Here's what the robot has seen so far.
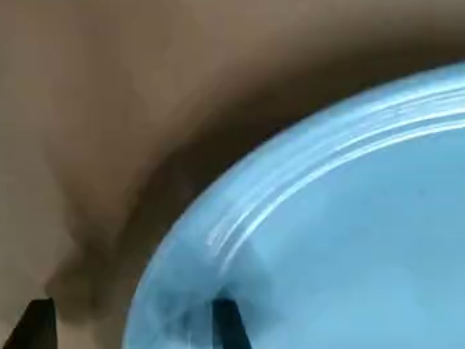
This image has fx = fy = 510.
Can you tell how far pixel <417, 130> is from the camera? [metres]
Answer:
0.132 meters
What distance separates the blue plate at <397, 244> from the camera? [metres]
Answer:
0.146 meters
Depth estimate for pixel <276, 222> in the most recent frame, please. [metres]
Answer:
0.140 meters
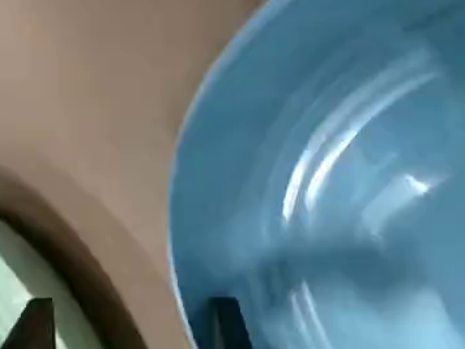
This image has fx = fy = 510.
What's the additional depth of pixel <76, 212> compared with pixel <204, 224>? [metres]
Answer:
0.096 meters
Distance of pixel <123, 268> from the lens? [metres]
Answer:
0.224 meters
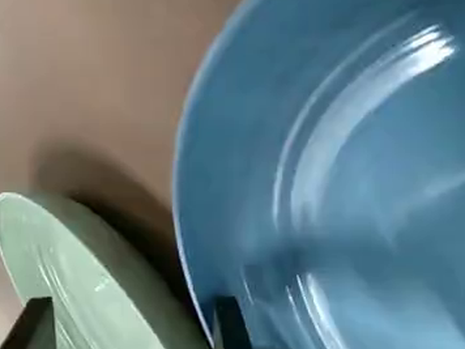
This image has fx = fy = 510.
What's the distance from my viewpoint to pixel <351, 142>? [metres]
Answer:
0.115 meters
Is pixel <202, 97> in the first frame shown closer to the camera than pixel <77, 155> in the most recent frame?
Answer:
yep
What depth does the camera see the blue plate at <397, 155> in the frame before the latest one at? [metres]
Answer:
0.116 meters
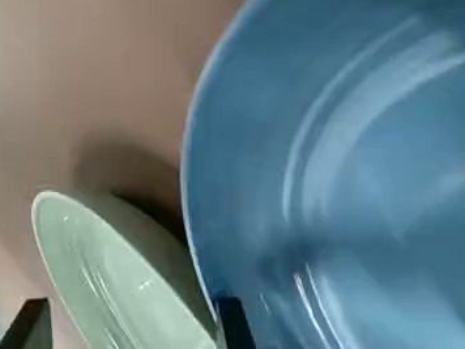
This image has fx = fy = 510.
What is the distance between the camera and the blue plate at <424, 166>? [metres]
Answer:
0.115 meters
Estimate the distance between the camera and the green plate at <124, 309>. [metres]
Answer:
0.316 meters
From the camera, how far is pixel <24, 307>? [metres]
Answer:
0.135 meters
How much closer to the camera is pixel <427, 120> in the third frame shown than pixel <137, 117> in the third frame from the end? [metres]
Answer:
0.068 meters
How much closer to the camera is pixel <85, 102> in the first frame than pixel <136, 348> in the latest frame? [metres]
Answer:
0.207 meters
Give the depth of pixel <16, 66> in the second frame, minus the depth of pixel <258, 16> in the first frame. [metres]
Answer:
0.086 meters
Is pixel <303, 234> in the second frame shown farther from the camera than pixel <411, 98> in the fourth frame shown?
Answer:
yep
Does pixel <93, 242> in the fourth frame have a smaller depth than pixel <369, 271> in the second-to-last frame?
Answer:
nope
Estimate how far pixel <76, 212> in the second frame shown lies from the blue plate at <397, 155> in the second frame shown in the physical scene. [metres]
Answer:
0.157 meters
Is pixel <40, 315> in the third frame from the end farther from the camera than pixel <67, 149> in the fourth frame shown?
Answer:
nope
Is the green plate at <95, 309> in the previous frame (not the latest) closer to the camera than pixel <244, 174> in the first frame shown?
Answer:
nope
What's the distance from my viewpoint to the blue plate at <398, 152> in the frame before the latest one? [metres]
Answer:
0.110 meters
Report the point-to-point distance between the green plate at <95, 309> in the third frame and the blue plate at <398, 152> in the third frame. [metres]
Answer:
0.261 meters
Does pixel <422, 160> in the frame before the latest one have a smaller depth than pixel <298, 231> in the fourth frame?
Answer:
yep
